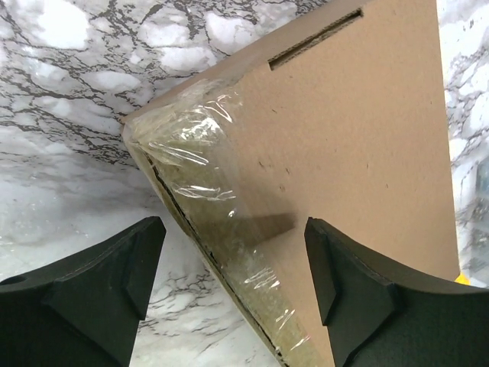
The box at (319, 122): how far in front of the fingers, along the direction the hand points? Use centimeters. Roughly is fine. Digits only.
4
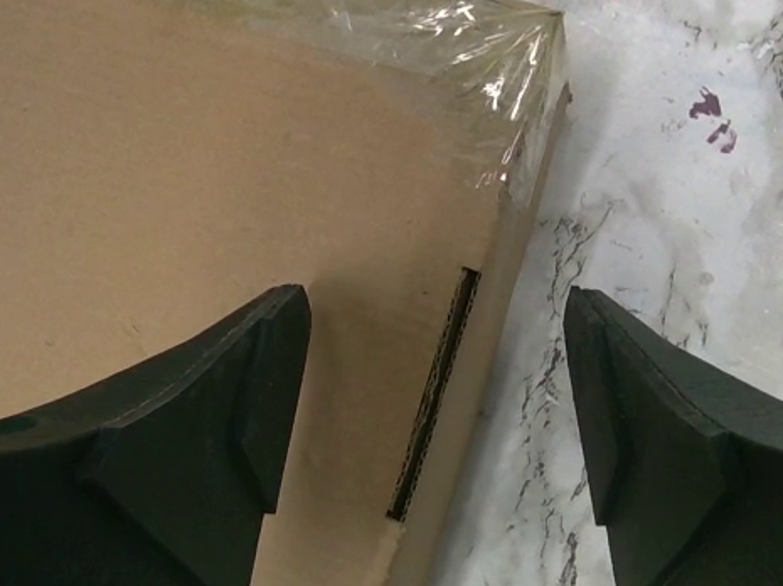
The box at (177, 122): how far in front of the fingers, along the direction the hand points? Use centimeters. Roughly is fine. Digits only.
5
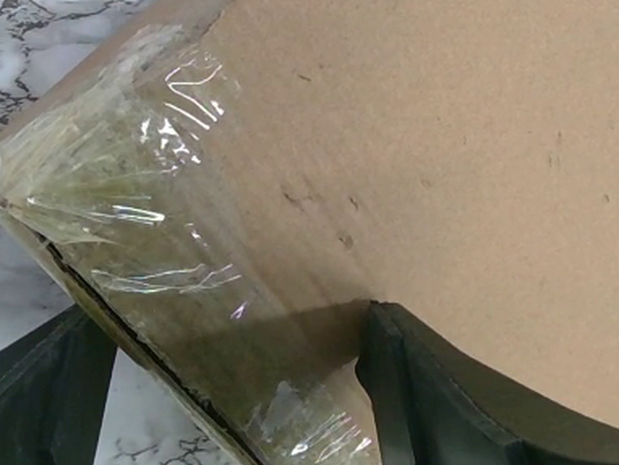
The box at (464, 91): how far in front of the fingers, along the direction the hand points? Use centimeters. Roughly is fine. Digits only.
3
